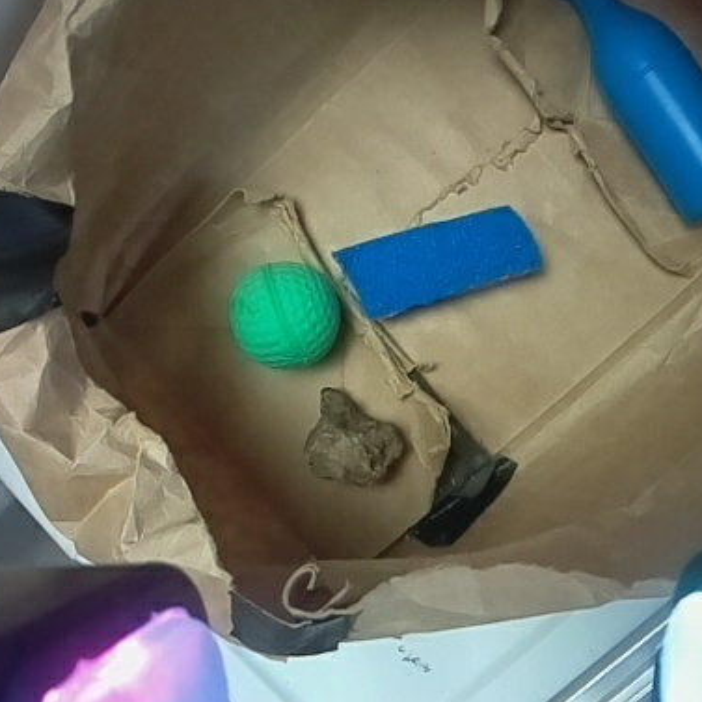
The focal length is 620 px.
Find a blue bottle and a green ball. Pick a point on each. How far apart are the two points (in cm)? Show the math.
Blue bottle: at (660, 88), depth: about 21.1 cm
Green ball: at (287, 313), depth: about 21.3 cm
Difference in the image plane: about 15.3 cm
Depth difference = 21.3 - 21.1 = 0.2 cm
Total distance = sqrt(difference in the image plane^2 + depth difference^2) = sqrt(15.3^2 + 0.2^2) = 15.3 cm
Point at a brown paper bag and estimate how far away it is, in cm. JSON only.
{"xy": [136, 135], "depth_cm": 21.9}
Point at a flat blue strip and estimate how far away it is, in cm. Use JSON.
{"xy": [438, 263], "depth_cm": 22.5}
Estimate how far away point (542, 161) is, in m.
0.240
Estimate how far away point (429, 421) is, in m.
0.234
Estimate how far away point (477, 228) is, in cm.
22.3
